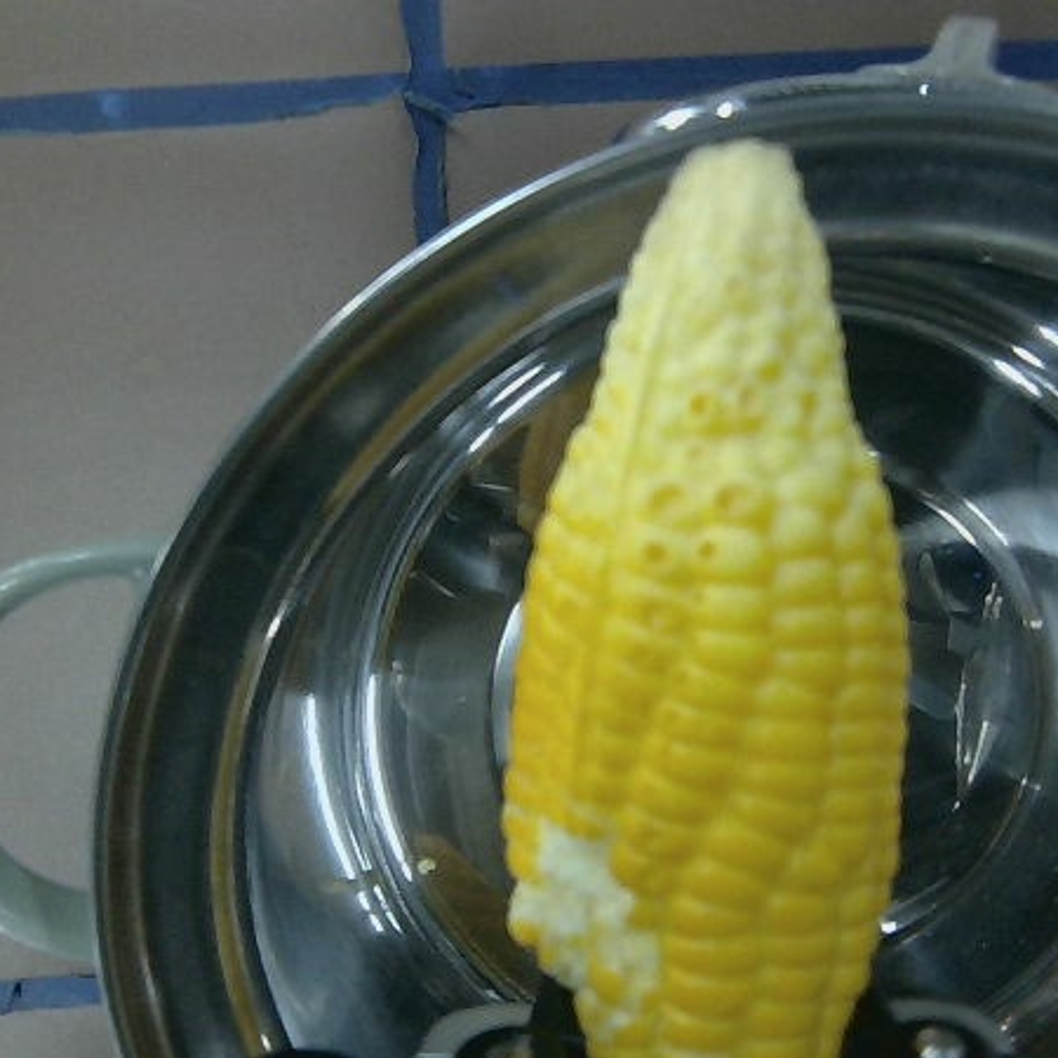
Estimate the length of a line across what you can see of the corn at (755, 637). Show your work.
Physical size ≈ 4.0 cm
Opposite edges: (525, 624), (905, 647)
Size in pixels = √((905 − 525)² + (647 − 624)²) = 381 px
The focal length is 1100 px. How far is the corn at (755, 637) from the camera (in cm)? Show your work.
Distance from the camera = focal length × physical size / size in pixels = 1100 × 4.0 / 381 = 11.5 cm
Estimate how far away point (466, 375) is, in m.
0.18
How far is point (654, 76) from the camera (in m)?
0.27
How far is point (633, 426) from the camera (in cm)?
10.7
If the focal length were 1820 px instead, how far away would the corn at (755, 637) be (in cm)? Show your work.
Distance from the camera = focal length × physical size / size in pixels = 1820 × 4.0 / 381 = 19.1 cm
